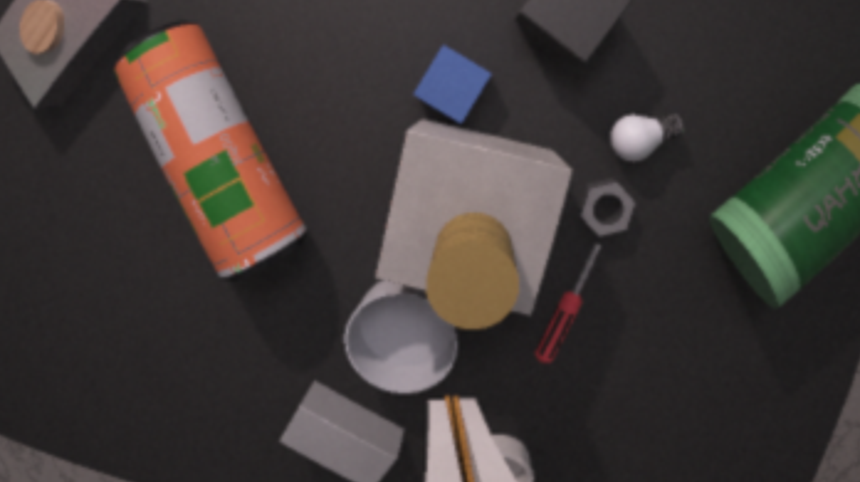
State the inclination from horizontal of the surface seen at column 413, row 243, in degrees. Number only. 0
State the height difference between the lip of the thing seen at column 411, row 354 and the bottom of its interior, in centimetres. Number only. 3
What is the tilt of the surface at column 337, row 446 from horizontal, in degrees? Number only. 1
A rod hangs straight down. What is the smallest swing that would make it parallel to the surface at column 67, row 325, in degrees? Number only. 90
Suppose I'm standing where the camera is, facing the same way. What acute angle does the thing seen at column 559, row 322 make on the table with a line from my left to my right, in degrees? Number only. 69
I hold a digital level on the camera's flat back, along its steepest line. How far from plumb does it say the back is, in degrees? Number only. 73
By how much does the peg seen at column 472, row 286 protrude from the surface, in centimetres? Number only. 4
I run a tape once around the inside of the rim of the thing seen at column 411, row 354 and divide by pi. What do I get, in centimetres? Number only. 6
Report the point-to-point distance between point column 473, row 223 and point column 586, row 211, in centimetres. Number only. 9
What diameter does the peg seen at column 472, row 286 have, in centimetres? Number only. 3
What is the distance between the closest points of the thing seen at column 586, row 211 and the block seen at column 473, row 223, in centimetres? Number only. 2
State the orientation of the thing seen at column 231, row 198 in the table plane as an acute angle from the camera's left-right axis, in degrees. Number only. 63
